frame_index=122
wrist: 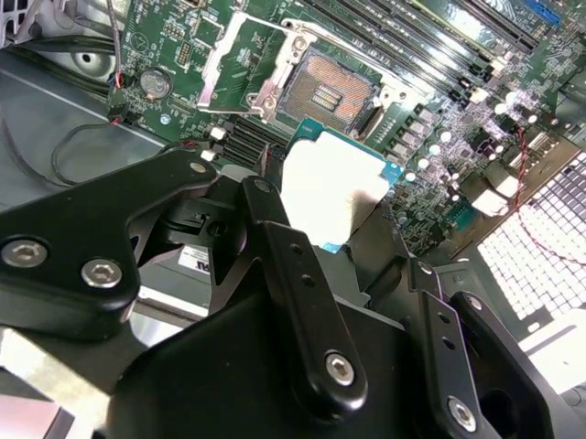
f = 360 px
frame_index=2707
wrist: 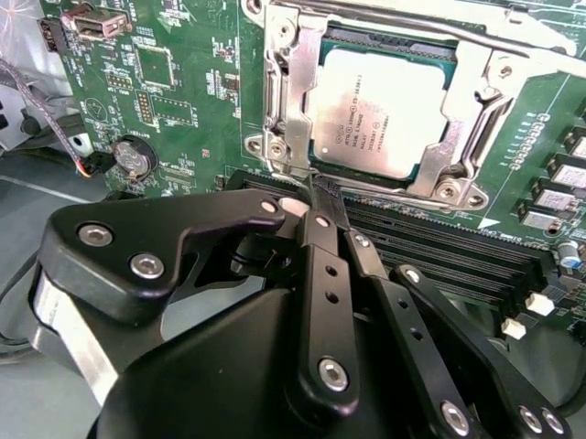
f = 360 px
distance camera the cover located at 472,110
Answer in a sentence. The scene depth at the cover located at 472,110 is 116 mm.
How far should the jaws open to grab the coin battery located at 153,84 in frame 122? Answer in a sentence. A gripper closing on the coin battery located at 153,84 in frame 122 needs an opening of about 22 mm.
